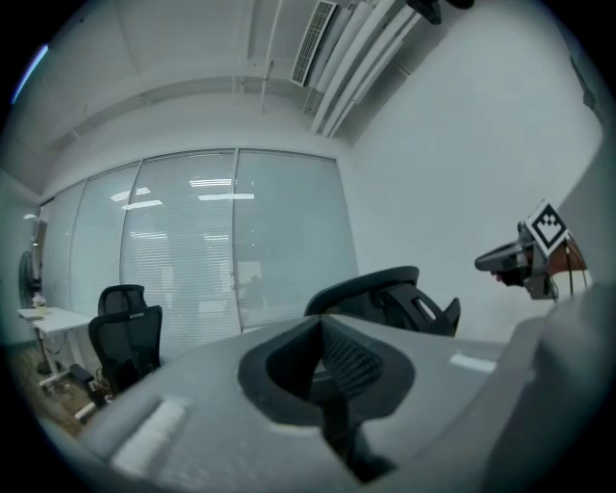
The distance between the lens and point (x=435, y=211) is 32.6 inches.
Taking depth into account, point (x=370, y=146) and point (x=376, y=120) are 11.6 inches apart.
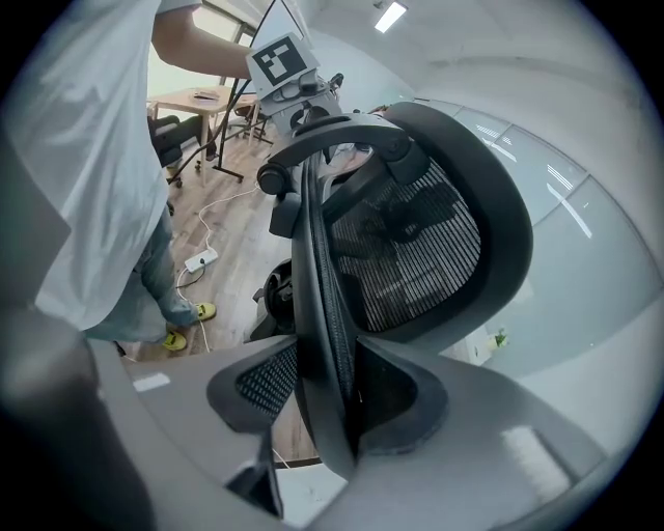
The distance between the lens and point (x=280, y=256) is 47.8 inches.
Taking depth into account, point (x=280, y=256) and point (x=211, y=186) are 39.3 inches apart.
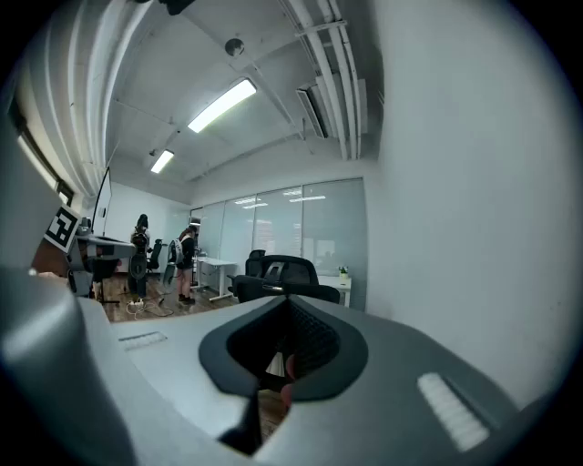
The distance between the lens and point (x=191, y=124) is 54.4 inches.
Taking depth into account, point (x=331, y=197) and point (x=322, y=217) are 14.1 inches apart.
